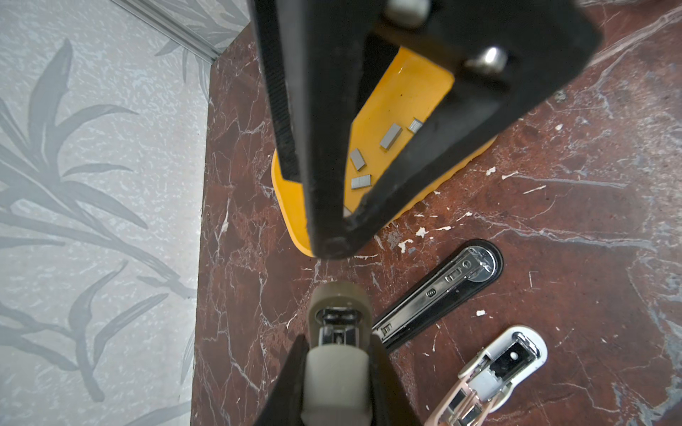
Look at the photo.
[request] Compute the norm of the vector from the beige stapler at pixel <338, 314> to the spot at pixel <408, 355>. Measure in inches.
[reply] About 7.2 in.
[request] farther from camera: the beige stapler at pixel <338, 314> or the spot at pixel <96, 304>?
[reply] The spot at pixel <96, 304>.
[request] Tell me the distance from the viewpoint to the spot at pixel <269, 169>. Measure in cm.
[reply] About 41.9 cm.
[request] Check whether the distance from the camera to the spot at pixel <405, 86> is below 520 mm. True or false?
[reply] True.
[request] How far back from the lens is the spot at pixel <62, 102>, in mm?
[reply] About 438 mm.
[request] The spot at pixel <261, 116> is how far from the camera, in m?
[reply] About 0.461 m.
